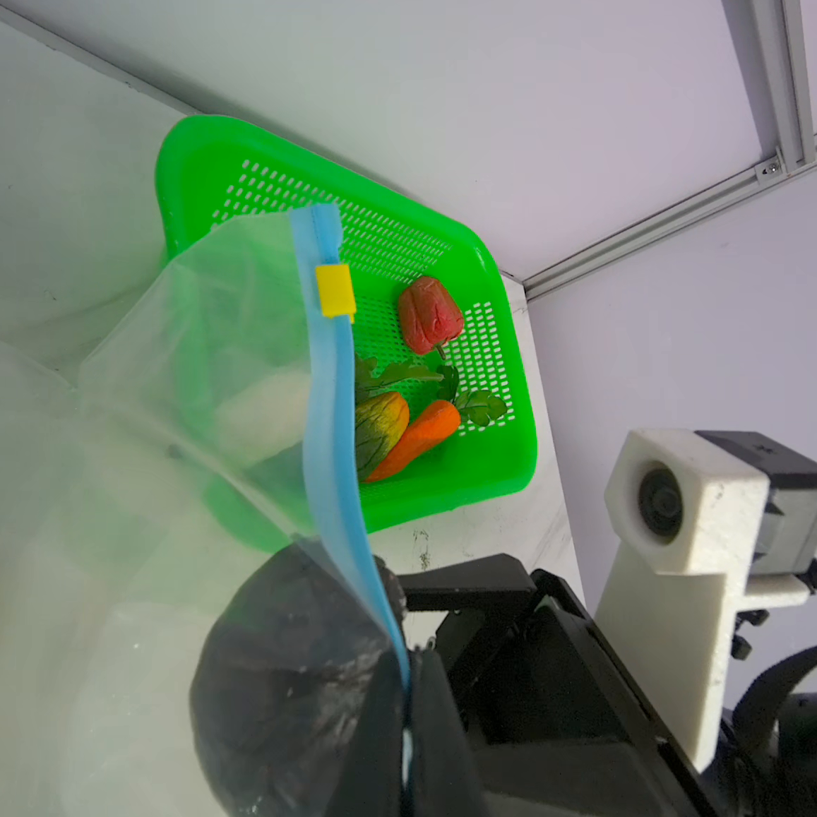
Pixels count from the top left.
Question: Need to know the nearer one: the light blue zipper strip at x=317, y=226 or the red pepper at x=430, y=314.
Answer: The light blue zipper strip sits closer.

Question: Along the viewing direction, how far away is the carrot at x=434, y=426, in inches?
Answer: Roughly 18.8 inches from the viewpoint.

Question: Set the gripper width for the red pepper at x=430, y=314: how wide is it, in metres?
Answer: The red pepper at x=430, y=314: about 0.064 metres.

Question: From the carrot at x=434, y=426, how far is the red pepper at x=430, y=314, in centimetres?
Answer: The distance is about 11.4 centimetres.

